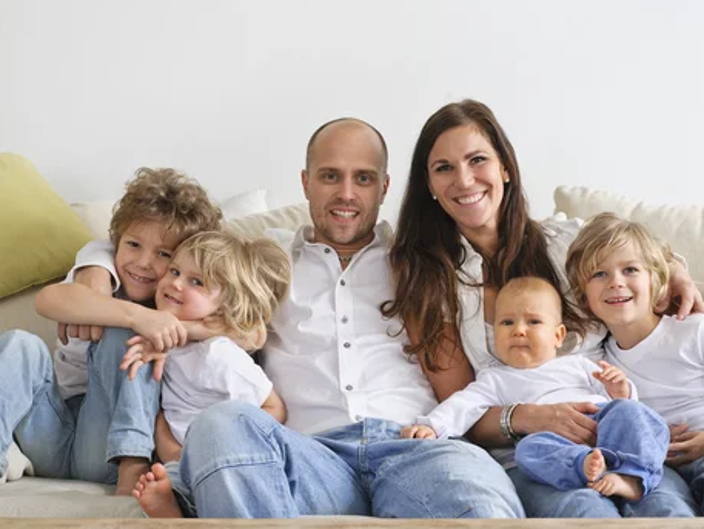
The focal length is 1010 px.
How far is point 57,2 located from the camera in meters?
2.97

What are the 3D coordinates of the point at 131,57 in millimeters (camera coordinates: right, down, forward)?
(-645, -605, 2994)

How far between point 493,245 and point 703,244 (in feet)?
1.82

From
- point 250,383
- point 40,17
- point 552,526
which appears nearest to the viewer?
point 552,526

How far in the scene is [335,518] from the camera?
137cm

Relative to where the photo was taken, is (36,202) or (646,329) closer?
(646,329)

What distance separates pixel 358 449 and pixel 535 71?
154 cm

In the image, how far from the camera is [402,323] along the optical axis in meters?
2.21

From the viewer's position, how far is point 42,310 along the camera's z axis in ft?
7.13

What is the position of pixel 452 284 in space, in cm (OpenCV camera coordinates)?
(22, 4, 221)

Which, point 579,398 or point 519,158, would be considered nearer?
point 579,398

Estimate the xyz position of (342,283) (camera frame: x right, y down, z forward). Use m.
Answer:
(-0.02, 0.04, 2.25)

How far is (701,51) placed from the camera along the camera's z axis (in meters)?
2.99

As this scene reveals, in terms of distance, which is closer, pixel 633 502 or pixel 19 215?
pixel 633 502

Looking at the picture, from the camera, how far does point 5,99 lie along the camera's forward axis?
299cm

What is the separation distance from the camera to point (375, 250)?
2.32 metres

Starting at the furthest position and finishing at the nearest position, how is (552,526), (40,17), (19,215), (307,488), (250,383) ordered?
1. (40,17)
2. (19,215)
3. (250,383)
4. (307,488)
5. (552,526)

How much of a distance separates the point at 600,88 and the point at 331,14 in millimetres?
826

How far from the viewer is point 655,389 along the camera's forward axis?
6.82ft

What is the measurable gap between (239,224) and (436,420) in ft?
2.88

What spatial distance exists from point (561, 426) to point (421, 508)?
0.37m

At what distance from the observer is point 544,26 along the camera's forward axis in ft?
9.80

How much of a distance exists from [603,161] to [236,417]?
1.71 m
